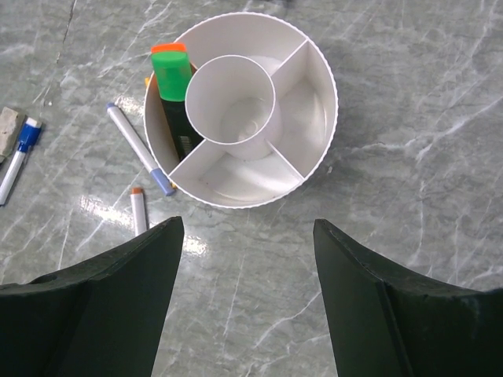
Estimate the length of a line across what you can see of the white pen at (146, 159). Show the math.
True size ≈ 12.4 cm
Opposite edges: (108, 103), (171, 194)
Size in pixels = √((171 - 108)² + (194 - 103)²) = 111 px
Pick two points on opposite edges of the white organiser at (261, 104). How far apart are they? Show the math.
True size ≈ 14.8 cm
Opposite edges: (184, 192), (298, 31)
Size in pixels = √((298 - 184)² + (192 - 31)²) = 197 px
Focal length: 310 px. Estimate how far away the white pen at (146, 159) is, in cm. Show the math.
Distance from the camera = focal length · true size / size in pixels = 310 · 12.4 / 111 = 34.6 cm
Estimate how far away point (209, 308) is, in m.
0.33
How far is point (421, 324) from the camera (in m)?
0.05
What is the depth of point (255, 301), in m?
0.32
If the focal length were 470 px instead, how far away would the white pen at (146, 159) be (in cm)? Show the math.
Distance from the camera = focal length · true size / size in pixels = 470 · 12.4 / 111 = 52.5 cm
